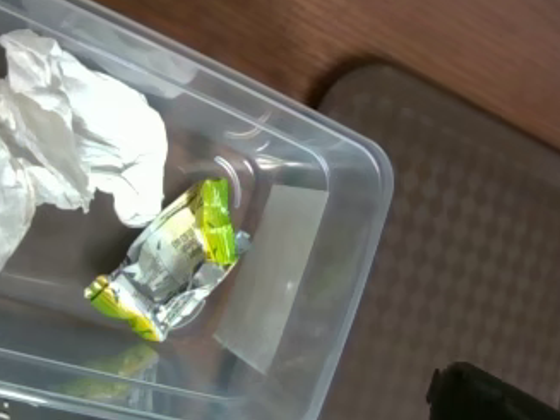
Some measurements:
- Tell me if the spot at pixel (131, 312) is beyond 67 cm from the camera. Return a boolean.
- False
